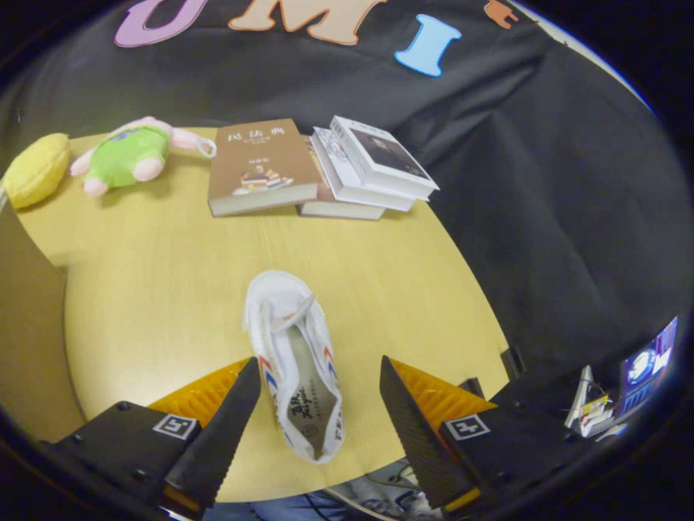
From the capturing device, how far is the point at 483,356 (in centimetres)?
39.8

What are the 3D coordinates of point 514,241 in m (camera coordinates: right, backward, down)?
(0.609, -0.786, -0.081)

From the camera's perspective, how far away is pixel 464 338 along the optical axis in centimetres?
40.5

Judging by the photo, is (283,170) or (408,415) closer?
(408,415)

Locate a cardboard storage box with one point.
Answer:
[15,320]

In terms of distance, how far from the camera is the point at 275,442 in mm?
195

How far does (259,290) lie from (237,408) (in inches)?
7.26

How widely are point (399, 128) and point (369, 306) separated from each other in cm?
74.4

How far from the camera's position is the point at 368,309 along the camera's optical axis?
14.34 inches

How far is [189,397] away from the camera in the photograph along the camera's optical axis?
8.3 centimetres

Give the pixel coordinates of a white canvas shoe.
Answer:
[296, 366]

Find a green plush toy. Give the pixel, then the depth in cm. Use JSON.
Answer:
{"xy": [128, 154], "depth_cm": 23.3}

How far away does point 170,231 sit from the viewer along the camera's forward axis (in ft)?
0.977

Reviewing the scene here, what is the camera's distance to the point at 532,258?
732mm

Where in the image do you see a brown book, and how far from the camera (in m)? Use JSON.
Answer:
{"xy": [261, 166], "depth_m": 0.372}

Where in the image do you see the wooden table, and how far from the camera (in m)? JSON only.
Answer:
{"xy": [160, 287], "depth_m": 0.250}

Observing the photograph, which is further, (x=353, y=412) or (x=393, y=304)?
(x=393, y=304)

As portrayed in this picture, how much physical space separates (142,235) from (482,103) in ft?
3.707

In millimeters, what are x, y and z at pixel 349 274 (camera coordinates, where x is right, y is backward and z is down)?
(4, -389, 24)

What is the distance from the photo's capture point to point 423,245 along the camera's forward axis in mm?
510

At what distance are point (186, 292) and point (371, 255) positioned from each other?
0.293 meters

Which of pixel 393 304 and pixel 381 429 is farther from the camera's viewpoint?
pixel 393 304
